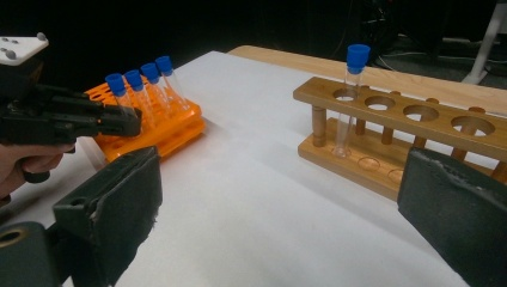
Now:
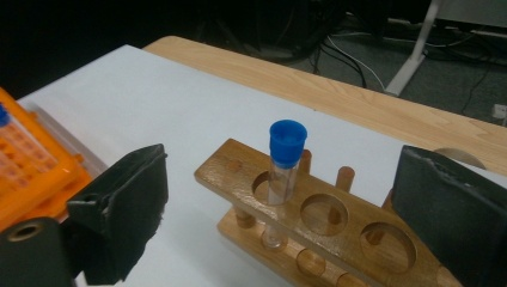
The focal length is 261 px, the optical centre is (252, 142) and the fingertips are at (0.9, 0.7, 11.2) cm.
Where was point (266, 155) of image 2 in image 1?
[340, 82]
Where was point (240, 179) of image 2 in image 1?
[324, 92]
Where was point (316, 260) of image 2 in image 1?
[372, 164]
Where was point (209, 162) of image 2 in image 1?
[303, 86]
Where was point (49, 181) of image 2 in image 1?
[182, 118]
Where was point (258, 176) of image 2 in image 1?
[336, 91]
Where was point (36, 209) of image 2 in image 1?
[172, 137]
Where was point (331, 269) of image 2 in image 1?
[384, 167]
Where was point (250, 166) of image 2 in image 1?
[330, 87]
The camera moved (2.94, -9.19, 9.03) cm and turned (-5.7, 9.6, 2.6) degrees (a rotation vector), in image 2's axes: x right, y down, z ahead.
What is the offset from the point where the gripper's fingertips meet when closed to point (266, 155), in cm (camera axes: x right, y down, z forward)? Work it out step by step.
Same point in image 1: (340, 82)
Lens distortion: small
Without the rotation = (340, 82) rotated by (5.7, -9.6, -2.6) degrees = (292, 54)
Parallax in y = 54 - 155 = -101 px
Pixels from centre = 54 - 142 = -88 px
Depth = (focal length * move down - pixels from centre * move ahead) / parallax = (261 * (-9.19) - (-88) * 9.03) / (-101) = (-2398.59 - (-794.64)) / (-101) = -1603.95 / (-101) = 15.9 cm
Right of the camera = (x - centre x) * depth / focal length = (266 - 252) * 15.9 / 261 = 0.9 cm
Down from the camera = (y - centre y) * depth / focal length = (155 - 142) * 15.9 / 261 = 0.8 cm
Offset = (right, down, depth) - fingertips = (0.9, 0.8, 15.9) - (0.9, 0.7, 11.2) = (0.0, 0.1, 4.7) cm
Between the fingers? no
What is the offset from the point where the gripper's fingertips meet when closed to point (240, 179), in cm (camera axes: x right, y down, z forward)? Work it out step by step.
Same point in image 1: (324, 92)
Lens distortion: small
Without the rotation = (324, 92) rotated by (5.7, -9.6, -2.6) degrees = (277, 64)
Parallax in y = 64 - 179 = -115 px
Pixels from centre = 64 - 142 = -78 px
Depth = (focal length * move down - pixels from centre * move ahead) / parallax = (261 * (-9.19) - (-78) * 9.03) / (-115) = (-2398.59 - (-704.34)) / (-115) = -1694.25 / (-115) = 14.7 cm
Right of the camera = (x - centre x) * depth / focal length = (240 - 252) * 14.7 / 261 = -0.7 cm
Down from the camera = (y - centre y) * depth / focal length = (179 - 142) * 14.7 / 261 = 2.1 cm
Offset = (right, down, depth) - fingertips = (-0.7, 2.1, 14.7) - (0.9, 0.7, 11.2) = (-1.6, 1.4, 3.5) cm
Between the fingers? no
